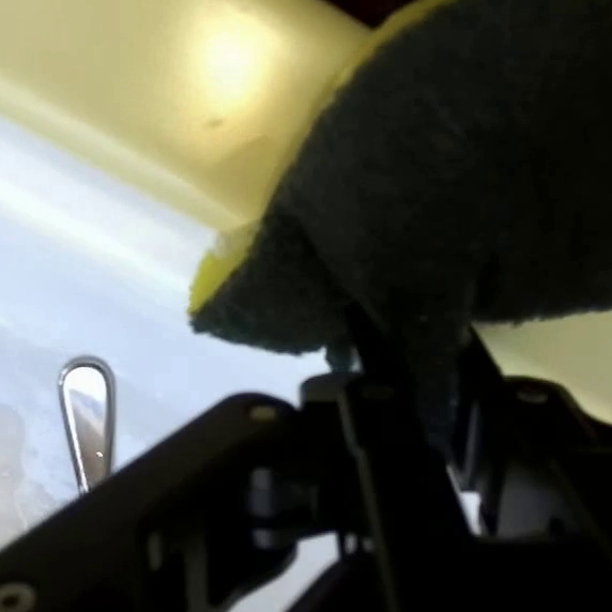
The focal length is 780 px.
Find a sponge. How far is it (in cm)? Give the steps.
Location: (458, 216)
Opposite edges: (417, 1), (425, 376)
Apparent size = √((425 - 417)² + (376 - 1)²) = 375 px
Actual size ≈ 6.4 cm
Depth = focal length · actual size / apparent size = 780 · 6.4 / 375 = 13.3 cm
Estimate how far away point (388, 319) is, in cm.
13.9
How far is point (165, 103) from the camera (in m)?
0.160
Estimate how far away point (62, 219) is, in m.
0.192
